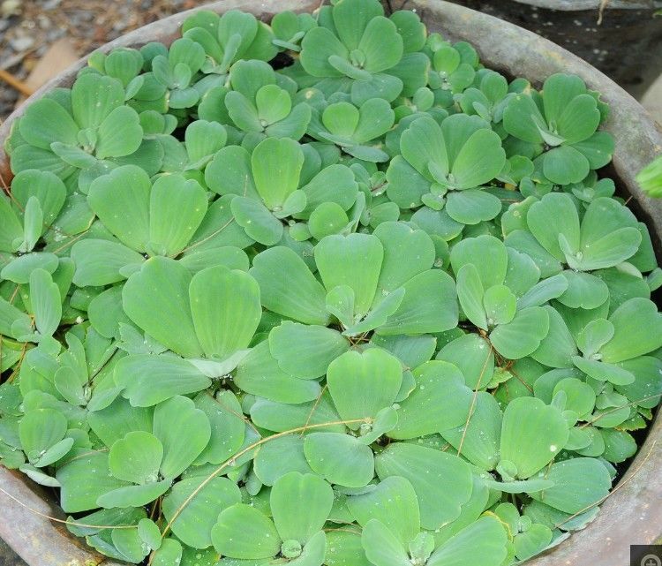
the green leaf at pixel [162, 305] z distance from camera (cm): 70.9
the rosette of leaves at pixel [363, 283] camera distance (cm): 72.4
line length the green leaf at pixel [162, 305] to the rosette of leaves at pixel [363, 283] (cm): 13.9
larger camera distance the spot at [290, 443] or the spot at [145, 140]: spot at [145, 140]
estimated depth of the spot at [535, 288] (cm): 73.2
